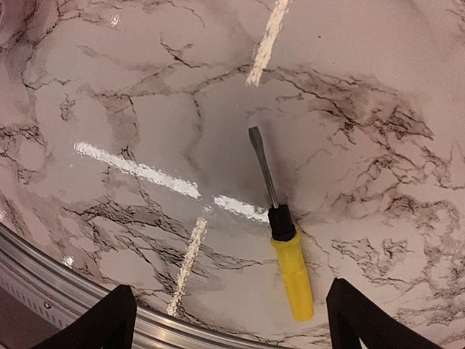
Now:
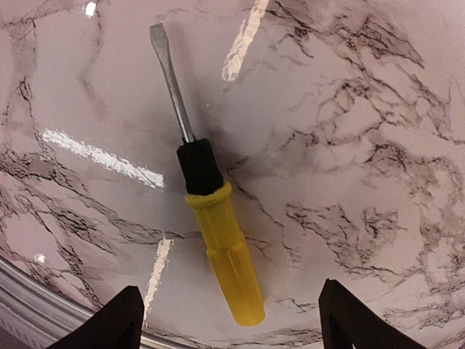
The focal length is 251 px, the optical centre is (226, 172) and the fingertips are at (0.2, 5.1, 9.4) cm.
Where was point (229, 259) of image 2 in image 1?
[295, 278]
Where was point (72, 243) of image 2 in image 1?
[169, 270]
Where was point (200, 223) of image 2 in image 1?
[279, 257]
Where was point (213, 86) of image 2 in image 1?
[288, 166]
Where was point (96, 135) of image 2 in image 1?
[201, 196]
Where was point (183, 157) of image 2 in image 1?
[272, 217]
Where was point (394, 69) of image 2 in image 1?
[410, 145]
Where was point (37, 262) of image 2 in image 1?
[130, 284]
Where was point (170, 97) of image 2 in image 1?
[264, 179]
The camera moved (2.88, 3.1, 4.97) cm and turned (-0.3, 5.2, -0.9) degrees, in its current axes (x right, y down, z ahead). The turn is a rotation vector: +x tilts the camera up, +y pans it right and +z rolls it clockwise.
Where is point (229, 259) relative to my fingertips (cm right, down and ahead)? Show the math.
Same point in image 1: (295, 278)
Lens distortion: too large to triangulate
Estimated depth ≈ 10.0 cm
Right of the camera = (x - centre x) × depth / focal length = (229 - 226) × 10.0 / 251 = 0.1 cm
Down from the camera = (y - centre y) × depth / focal length = (259 - 172) × 10.0 / 251 = 3.5 cm
From the fingertips = (right, down, depth) - fingertips = (0.1, 3.5, 10.0) - (0.2, 5.1, 9.4) = (-0.1, -1.6, 0.6) cm
Would the fingertips close on that exact spot? maybe
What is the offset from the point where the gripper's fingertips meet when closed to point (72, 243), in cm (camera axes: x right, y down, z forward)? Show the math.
Same point in image 1: (169, 270)
Lens distortion: too large to triangulate
Estimated depth ≈ 12.1 cm
Right of the camera ≈ -8.9 cm
Down from the camera ≈ 4.0 cm
From the fingertips = (right, down, depth) - fingertips = (-8.9, 4.0, 12.1) - (0.2, 5.1, 9.4) = (-9.1, -1.1, 2.7) cm
Would the fingertips close on that exact spot? no
